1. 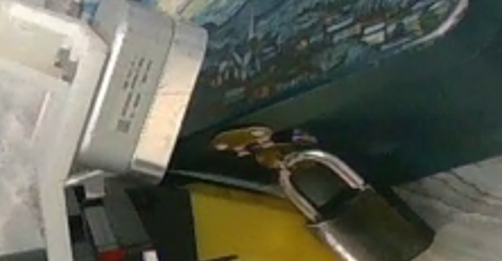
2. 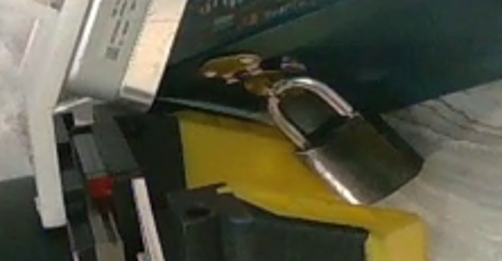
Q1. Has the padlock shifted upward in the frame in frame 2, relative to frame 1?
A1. yes

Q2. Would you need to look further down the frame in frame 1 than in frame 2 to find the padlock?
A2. yes

